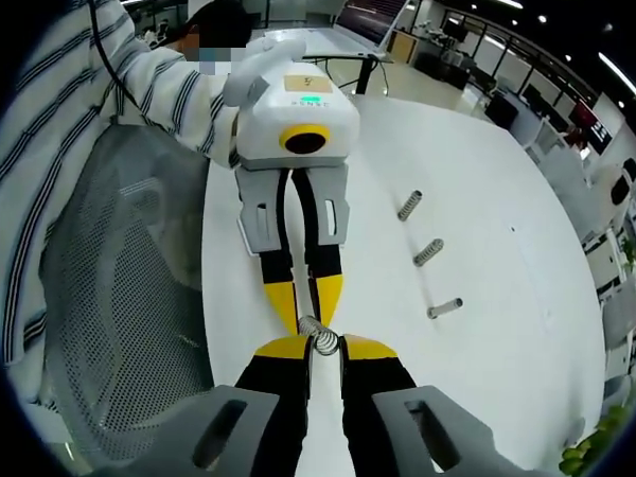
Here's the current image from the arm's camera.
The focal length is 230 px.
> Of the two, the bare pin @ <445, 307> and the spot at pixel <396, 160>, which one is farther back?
spot at pixel <396, 160>
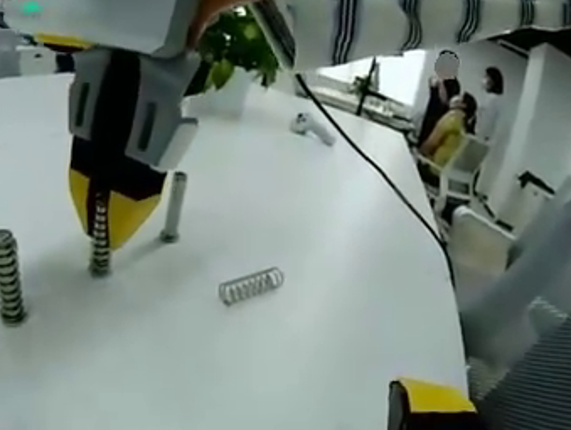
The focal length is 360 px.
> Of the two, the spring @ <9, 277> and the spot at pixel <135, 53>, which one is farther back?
spot at pixel <135, 53>
